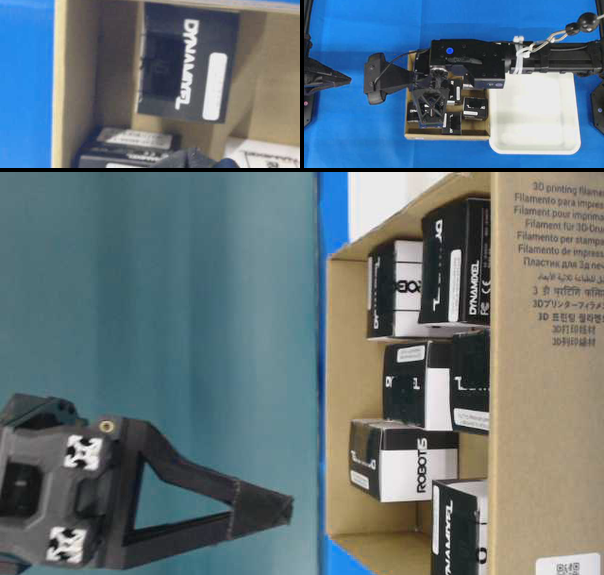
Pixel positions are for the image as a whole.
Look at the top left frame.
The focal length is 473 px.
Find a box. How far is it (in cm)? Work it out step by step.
Position in the image: (188, 63)
Edge pixels: (142, 58), (231, 68)
Size in pixels = √((231 - 142)² + (68 - 58)²) = 90 px
Actual size ≈ 4.6 cm
Distance from the camera = focal length × actual size / size in pixels = 473 × 4.6 / 90 = 24.2 cm
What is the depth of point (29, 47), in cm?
29.6
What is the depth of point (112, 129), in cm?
30.2
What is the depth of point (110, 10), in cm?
28.2
